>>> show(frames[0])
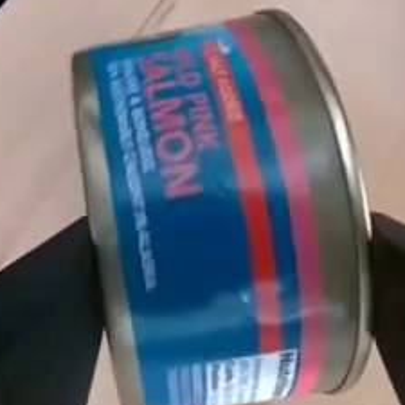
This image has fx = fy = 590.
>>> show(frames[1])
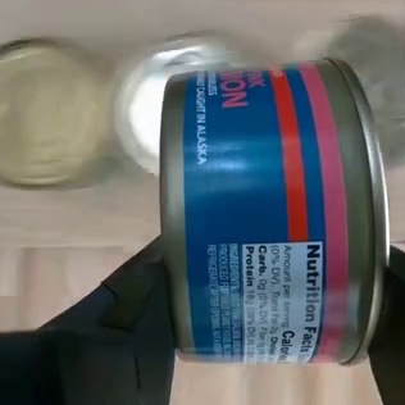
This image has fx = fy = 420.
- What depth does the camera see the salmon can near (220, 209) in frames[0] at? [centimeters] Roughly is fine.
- 9 cm or so.
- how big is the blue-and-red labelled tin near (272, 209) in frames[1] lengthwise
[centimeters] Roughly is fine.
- Maybe 7 cm.
